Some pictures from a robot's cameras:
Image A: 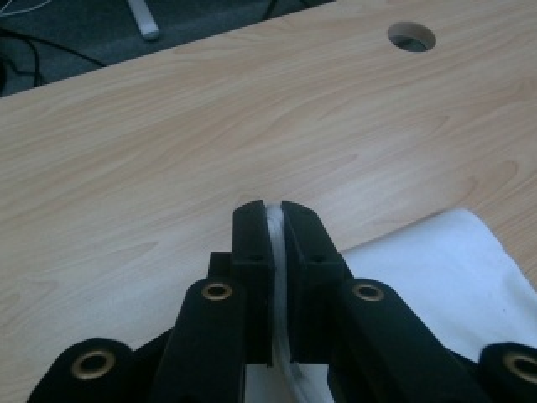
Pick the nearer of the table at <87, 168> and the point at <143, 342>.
The point at <143, 342>
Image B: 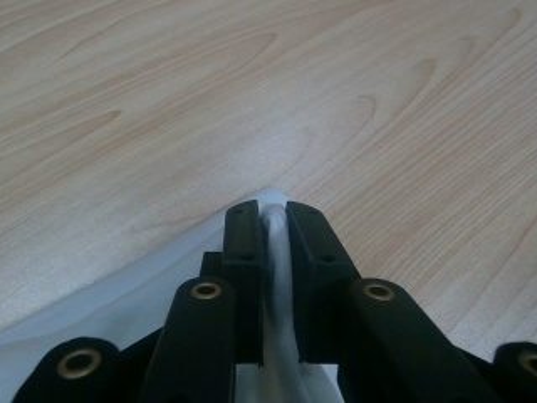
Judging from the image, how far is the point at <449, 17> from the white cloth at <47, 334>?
27.1 cm
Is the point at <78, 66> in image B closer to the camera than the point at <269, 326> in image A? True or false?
False
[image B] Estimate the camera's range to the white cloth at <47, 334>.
11.2 cm
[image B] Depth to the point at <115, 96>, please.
17.3 cm
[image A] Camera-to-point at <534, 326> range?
22.6 cm
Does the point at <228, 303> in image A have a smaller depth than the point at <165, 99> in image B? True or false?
True
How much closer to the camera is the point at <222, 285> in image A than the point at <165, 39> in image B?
12.2 cm
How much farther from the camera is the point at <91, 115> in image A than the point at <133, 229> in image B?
16.2 cm
